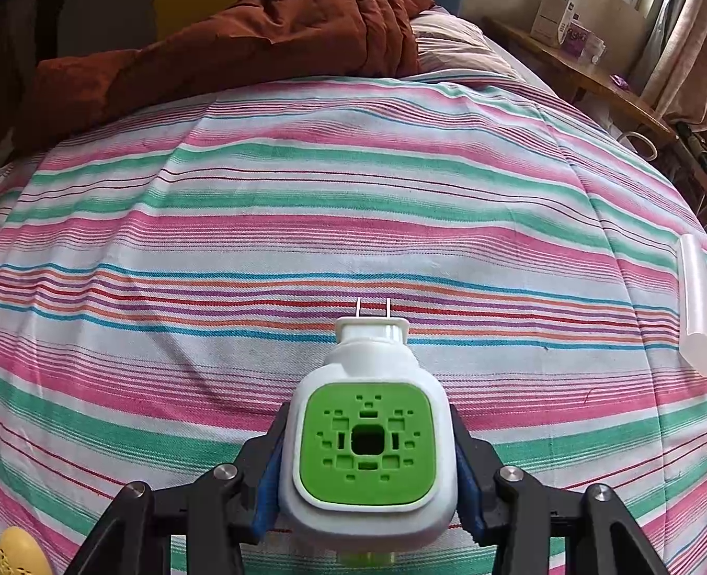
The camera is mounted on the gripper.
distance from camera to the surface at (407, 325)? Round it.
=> It's about 5 inches away.
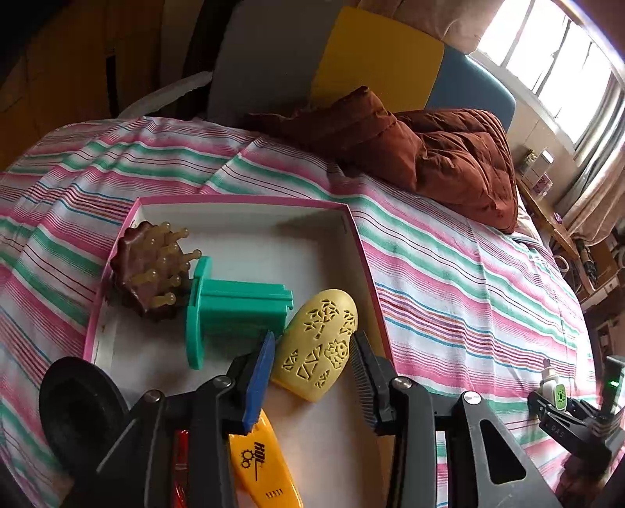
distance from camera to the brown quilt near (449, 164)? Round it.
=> It's about 11 inches away.
